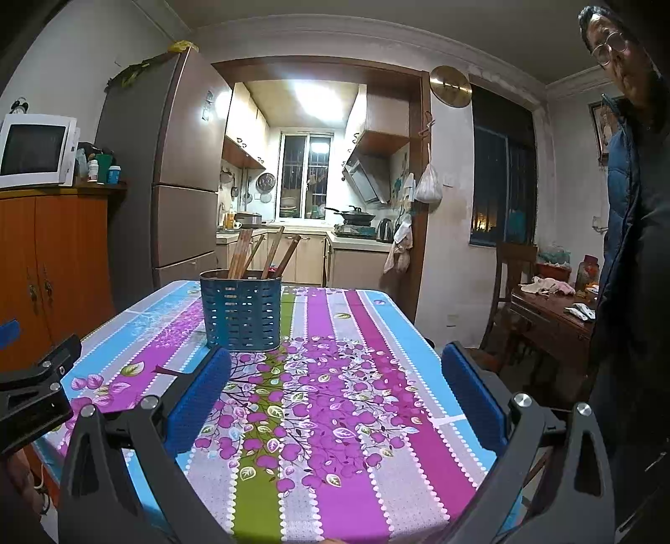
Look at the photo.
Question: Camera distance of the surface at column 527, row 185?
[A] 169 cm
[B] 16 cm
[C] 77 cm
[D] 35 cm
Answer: [A]

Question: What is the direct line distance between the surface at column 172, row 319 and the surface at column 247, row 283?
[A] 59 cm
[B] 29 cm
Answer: [B]

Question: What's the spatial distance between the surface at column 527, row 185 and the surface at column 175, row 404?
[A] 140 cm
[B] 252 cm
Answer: [B]

